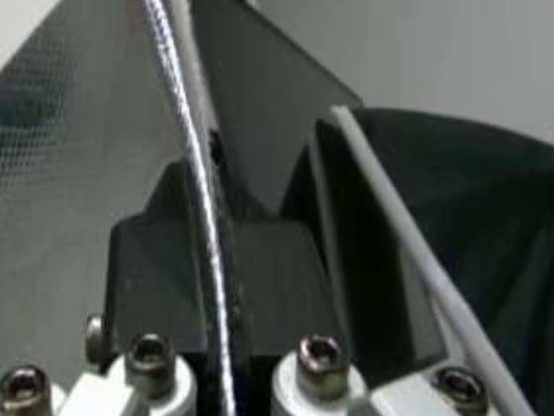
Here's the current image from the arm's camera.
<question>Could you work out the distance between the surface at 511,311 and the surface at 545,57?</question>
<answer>149 cm</answer>
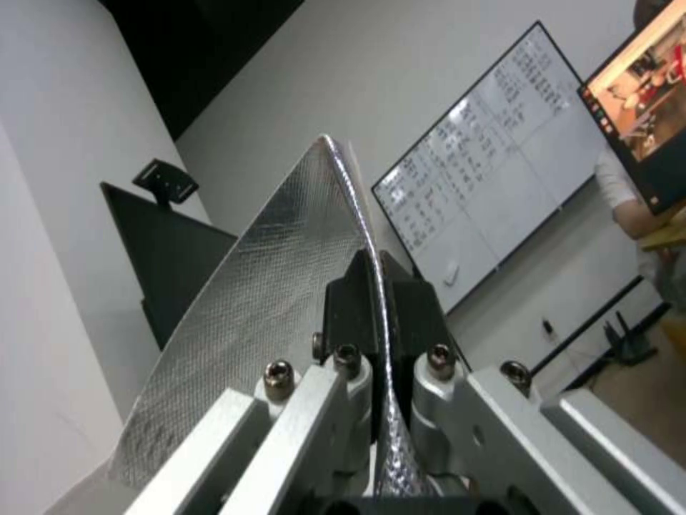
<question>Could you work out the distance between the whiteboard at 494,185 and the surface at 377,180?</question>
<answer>81 cm</answer>
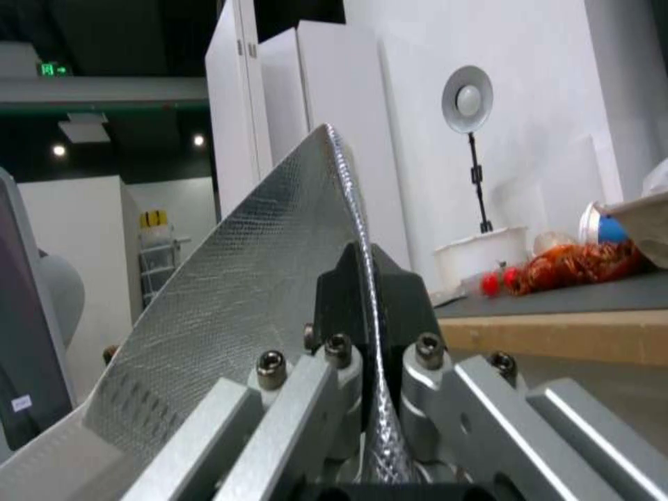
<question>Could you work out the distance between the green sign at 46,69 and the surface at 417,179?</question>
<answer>387 cm</answer>
